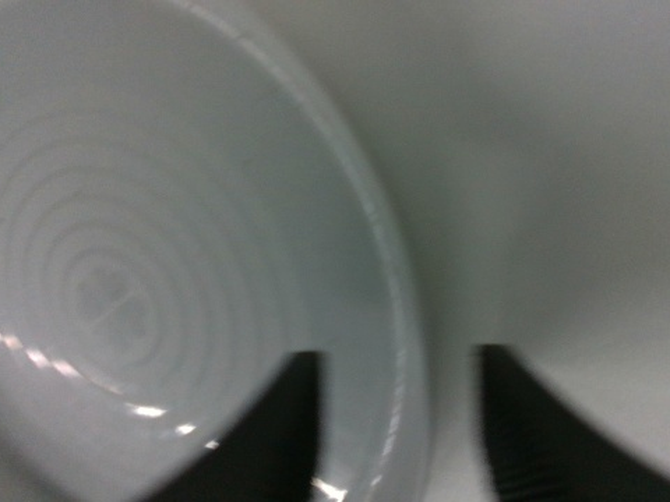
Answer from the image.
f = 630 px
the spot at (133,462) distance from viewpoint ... 17.2 centimeters
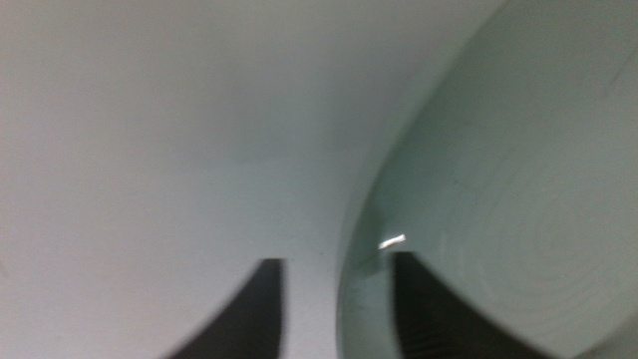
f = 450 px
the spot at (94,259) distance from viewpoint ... 14.8 centimeters
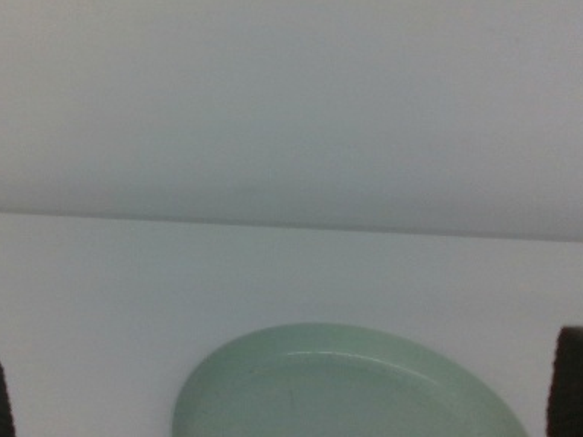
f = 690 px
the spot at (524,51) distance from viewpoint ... 57.7 centimeters
